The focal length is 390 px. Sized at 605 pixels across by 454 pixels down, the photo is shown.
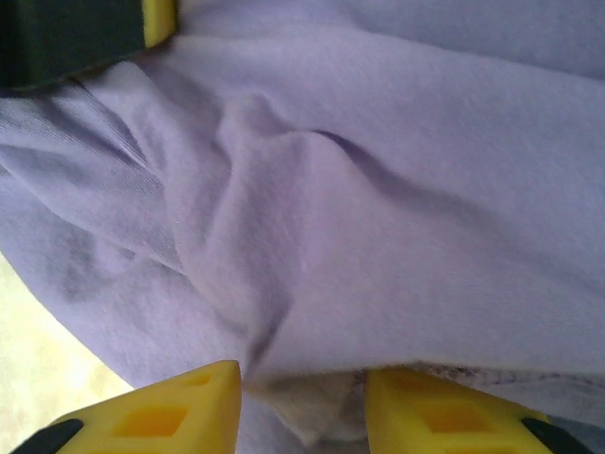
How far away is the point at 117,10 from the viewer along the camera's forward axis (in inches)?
4.08

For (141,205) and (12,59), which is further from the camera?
(141,205)

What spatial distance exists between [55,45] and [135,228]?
0.178 ft

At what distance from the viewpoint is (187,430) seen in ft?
0.200

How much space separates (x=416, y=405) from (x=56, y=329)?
16.1 centimetres

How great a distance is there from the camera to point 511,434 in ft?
0.194

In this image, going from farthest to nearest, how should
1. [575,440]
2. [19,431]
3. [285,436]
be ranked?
[19,431] → [285,436] → [575,440]

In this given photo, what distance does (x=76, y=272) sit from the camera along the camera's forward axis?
137mm

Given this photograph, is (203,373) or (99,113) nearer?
(203,373)

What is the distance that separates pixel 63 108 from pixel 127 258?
0.173ft

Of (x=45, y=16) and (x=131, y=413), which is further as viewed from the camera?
(x=45, y=16)

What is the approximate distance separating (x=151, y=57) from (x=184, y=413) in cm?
10.6

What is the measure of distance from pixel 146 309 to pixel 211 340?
0.026 metres

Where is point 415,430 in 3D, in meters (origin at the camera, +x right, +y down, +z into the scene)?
(0.018, 0.033, 0.061)

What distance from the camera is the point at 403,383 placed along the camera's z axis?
3.05 inches

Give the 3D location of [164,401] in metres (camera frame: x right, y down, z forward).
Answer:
(-0.026, 0.032, 0.070)

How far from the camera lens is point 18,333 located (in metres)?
0.173

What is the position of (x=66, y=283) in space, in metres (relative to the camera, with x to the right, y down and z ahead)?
(-0.085, 0.020, 0.136)

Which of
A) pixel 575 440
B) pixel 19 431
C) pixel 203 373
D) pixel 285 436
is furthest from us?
pixel 19 431

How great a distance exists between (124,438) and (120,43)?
10.0 cm

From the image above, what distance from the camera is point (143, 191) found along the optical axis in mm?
123

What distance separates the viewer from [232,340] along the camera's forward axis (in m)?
0.122

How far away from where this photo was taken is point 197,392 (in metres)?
0.073
